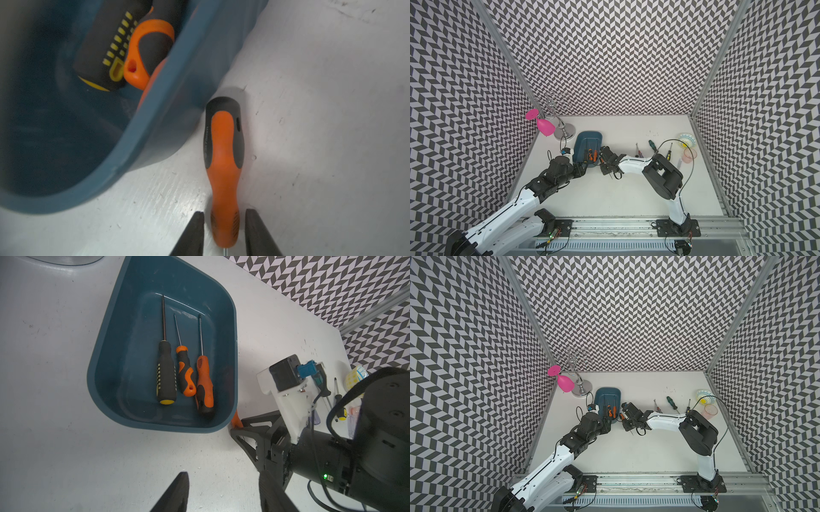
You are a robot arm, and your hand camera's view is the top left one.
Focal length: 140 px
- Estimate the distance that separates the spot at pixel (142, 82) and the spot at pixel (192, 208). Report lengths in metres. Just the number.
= 0.091
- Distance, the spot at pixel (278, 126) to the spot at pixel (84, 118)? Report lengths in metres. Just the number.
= 0.154
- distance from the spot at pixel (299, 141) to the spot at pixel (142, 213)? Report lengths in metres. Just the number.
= 0.129
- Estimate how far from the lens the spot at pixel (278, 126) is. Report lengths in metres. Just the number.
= 0.101
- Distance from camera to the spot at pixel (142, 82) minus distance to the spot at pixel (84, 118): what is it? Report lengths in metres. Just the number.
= -0.024
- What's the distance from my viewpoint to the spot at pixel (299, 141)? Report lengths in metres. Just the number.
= 0.098
